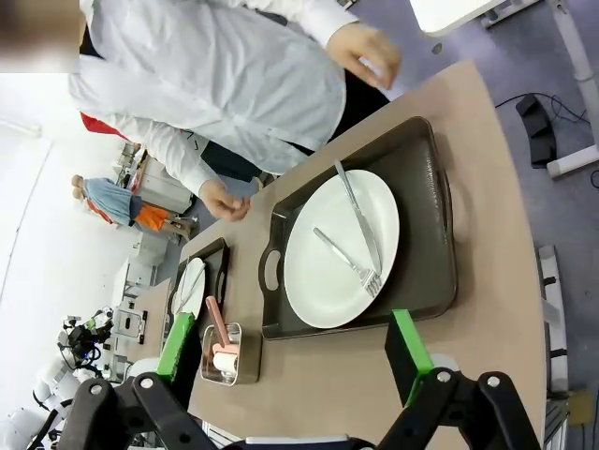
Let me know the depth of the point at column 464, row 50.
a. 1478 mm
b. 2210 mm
a
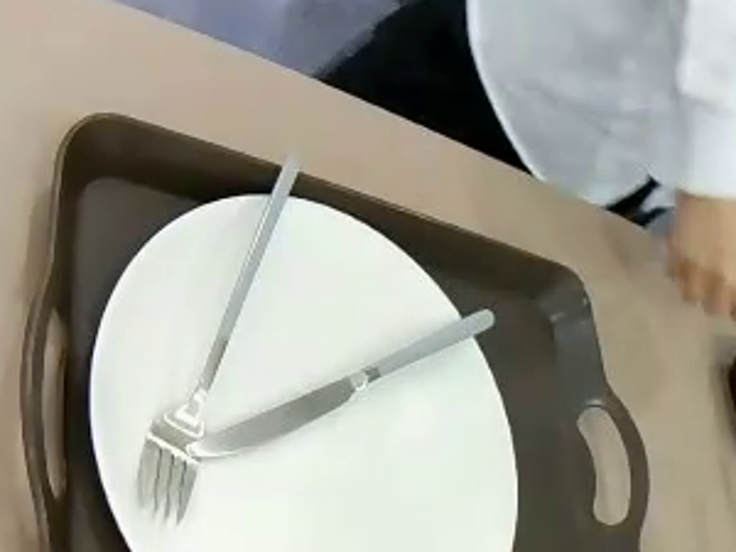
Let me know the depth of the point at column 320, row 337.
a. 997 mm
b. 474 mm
b
